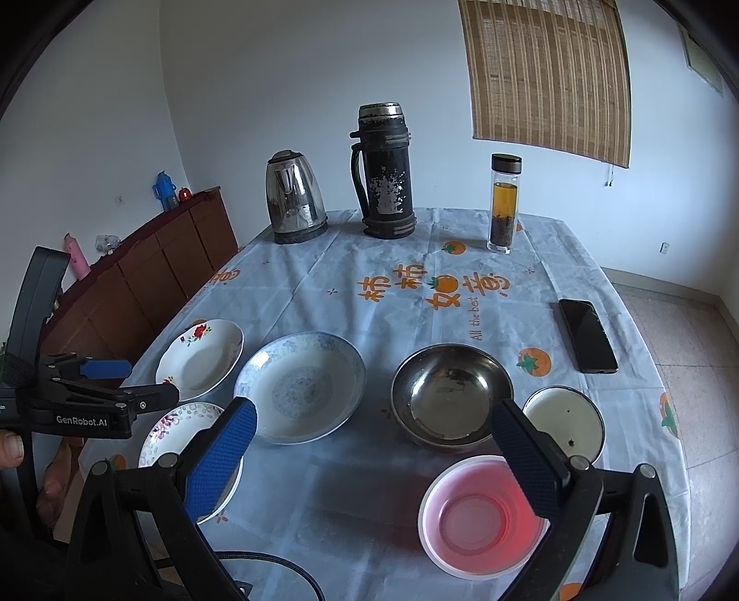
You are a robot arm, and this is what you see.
straight-line distance the black phone at (588,334) to the red plastic bowl at (475,513) = 331 millimetres
extra camera distance the steel bowl at (450,397) compared to the red plastic bowl at (475,513) = 79 millimetres
which farther the small white enamel bowl at (563,423) vs the black phone at (588,334) = the black phone
